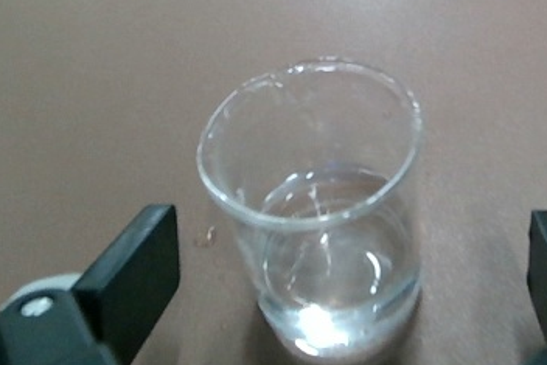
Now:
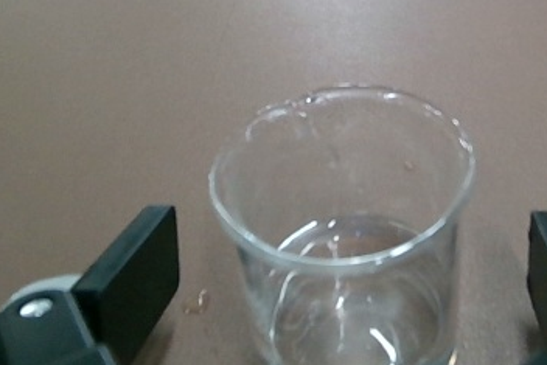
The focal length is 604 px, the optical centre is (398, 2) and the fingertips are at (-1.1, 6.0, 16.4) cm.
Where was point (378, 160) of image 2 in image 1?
[349, 118]
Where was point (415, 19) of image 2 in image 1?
out of view
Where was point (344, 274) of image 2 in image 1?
[321, 226]
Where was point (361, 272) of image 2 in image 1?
[336, 223]
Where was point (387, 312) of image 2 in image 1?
[365, 243]
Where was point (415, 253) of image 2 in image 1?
[385, 194]
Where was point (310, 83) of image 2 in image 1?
[305, 34]
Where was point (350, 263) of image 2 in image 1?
[325, 219]
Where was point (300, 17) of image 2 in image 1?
out of view
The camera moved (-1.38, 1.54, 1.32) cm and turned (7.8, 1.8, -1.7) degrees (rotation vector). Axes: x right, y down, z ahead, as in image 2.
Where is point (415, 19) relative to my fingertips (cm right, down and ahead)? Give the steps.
Match in image 1: out of view, so can't triangulate
Depth by eye: about 28.1 cm
Right of the camera = (x - centre x) * depth / focal length = (415 - 398) * 28.1 / 604 = 0.8 cm
Down from the camera = (y - centre y) * depth / focal length = (19 - 2) * 28.1 / 604 = 0.8 cm
Offset = (right, down, depth) - fingertips = (0.8, 0.8, 28.1) - (-1.1, 6.0, 16.4) = (1.9, -5.2, 11.7) cm
Would the fingertips close on that exact spot? no
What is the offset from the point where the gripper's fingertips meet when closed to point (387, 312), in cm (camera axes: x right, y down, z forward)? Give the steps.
Match in image 1: (365, 243)
Lens distortion: small
Corrected for the turn = (365, 243) rotated by (-7.8, -1.8, 1.7) degrees = (334, 344)
Disparity in x = 334 - 387 = -53 px
Pixels from centre = 334 - 398 = -64 px
Depth = (focal length * move right - pixels from centre * move ahead) / disparity = (604 * (-1.38) - (-64) * 1.32) / (-53) = (-833.52 - (-84.48)) / (-53) = -749.04 / (-53) = 14.1 cm
Right of the camera = (x - centre x) * depth / focal length = (387 - 398) * 14.1 / 604 = -0.3 cm
Down from the camera = (y - centre y) * depth / focal length = (312 - 2) * 14.1 / 604 = 7.2 cm
Offset = (right, down, depth) - fingertips = (-0.3, 7.2, 14.1) - (-1.1, 6.0, 16.4) = (0.8, 1.2, -2.3) cm
Would the fingertips close on that exact spot? maybe
